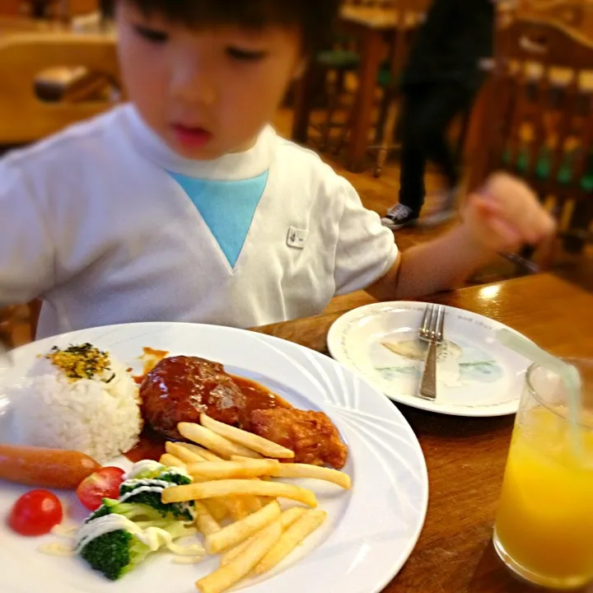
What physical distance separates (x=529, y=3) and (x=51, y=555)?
41 cm

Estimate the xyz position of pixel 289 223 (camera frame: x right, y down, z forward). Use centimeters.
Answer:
(-1, -7, 63)

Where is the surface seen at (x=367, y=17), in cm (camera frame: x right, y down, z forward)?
(3, -10, 22)

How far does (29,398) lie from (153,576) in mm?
189

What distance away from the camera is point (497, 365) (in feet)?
2.19

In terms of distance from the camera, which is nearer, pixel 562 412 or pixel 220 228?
pixel 562 412

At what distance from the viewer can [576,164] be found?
0.34 metres

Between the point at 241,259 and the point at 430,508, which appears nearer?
the point at 430,508

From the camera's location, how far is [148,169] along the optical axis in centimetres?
33

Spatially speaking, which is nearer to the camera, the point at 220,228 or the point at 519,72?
the point at 519,72

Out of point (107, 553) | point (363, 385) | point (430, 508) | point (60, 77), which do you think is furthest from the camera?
point (363, 385)

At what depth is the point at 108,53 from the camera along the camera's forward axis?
8.1 inches

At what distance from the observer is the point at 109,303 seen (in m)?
0.61

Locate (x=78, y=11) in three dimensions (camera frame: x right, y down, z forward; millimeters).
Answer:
(-76, -99, 218)

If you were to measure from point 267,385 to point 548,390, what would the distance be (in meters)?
0.26

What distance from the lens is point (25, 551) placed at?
40 centimetres

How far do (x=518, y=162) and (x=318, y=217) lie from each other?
394 millimetres

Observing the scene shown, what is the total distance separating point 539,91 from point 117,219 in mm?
272

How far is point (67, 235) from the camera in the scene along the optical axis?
0.40m

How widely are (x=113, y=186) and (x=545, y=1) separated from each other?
0.76 feet

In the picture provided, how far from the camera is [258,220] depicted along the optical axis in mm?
603

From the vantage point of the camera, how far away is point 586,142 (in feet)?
1.28

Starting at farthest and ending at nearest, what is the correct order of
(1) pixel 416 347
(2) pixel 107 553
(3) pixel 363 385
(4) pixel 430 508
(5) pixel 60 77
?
(1) pixel 416 347 → (3) pixel 363 385 → (4) pixel 430 508 → (2) pixel 107 553 → (5) pixel 60 77
